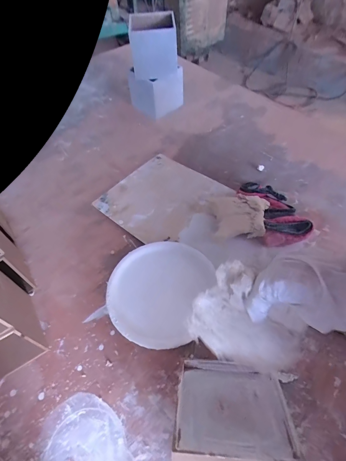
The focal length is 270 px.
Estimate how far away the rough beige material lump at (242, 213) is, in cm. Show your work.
Edge pixels: (207, 205), (269, 205)
Physical size ~ 12.3 cm
Size in the image = 269 - 207 = 62 px
Depth = focal length * physical size / size in the image = 270 * 12.3 / 62 = 53.6 cm
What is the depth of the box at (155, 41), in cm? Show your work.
Edge pixels: (153, 12), (152, 80)
Physical size ~ 18.1 cm
Size in the image = sqrt((153 - 152)**2 + (80 - 12)**2) = 68 px
Depth = focal length * physical size / size in the image = 270 * 18.1 / 68 = 71.9 cm
